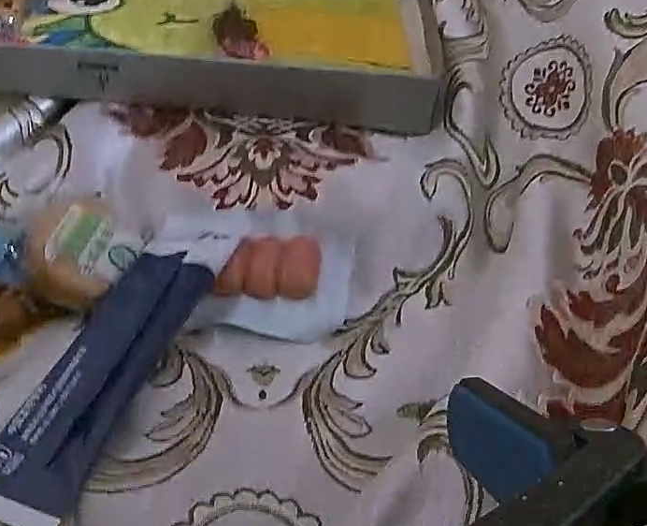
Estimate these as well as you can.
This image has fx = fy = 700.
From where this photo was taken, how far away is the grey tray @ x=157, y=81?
Approximately 353 millimetres
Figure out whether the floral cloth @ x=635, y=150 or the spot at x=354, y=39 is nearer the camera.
The floral cloth @ x=635, y=150
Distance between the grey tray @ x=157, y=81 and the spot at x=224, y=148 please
Approximately 53 millimetres
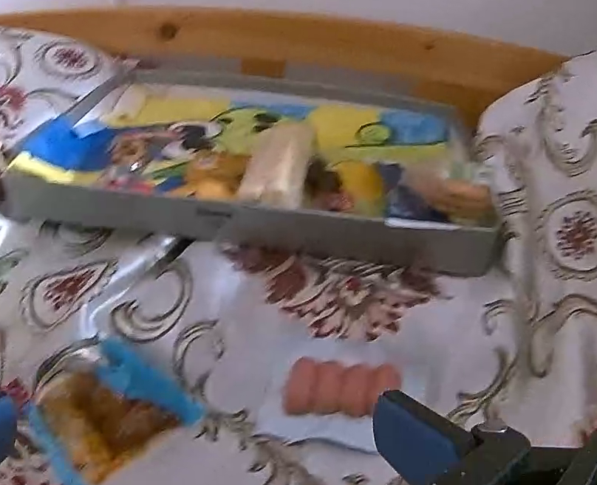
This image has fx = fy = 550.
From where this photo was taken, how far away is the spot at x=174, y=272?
Approximately 346 millimetres
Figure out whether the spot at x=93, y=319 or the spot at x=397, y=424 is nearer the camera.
The spot at x=397, y=424
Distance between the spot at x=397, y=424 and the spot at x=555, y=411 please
Approximately 177 millimetres
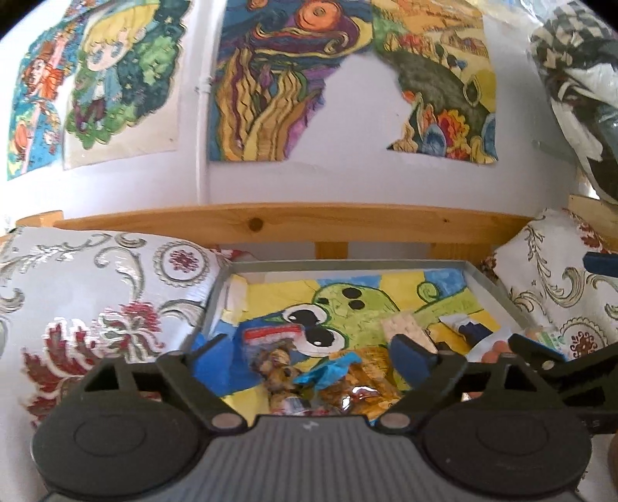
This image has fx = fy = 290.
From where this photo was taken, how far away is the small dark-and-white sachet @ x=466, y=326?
Approximately 289 millimetres
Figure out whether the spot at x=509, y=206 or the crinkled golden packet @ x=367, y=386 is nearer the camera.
The crinkled golden packet @ x=367, y=386
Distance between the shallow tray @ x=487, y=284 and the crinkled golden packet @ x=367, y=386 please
Approximately 249 millimetres
